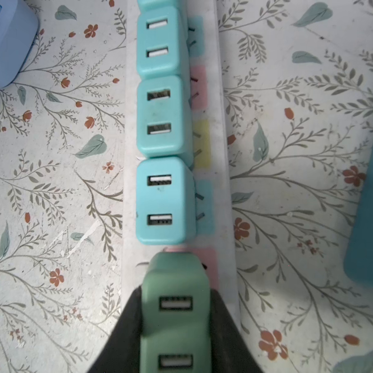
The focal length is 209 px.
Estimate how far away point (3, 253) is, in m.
0.202
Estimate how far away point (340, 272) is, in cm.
14.5
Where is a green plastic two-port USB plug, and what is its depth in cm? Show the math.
Position in the image: (176, 281)
Endpoints: (141, 312), (210, 312)
Size in pixels = 210 - 141 = 69 px
Real size ≈ 2.5 cm
Depth = focal length * real size / size in pixels = 209 * 2.5 / 69 = 7.6 cm
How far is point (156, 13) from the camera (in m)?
0.120
